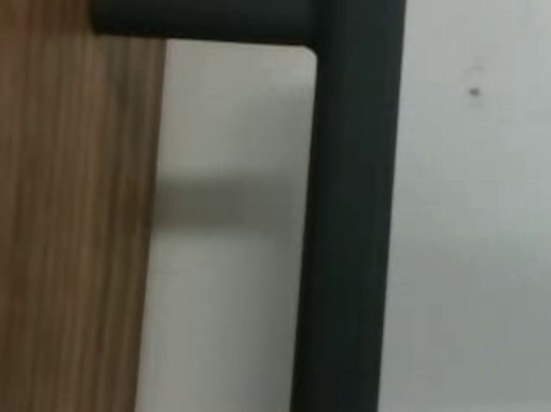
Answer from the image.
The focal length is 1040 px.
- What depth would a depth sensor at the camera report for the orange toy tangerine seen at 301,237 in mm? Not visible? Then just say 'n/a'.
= n/a
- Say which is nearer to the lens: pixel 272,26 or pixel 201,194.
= pixel 272,26
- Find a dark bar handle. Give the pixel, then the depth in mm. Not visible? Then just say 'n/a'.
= 349,194, 150 mm
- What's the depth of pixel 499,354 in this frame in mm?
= 240
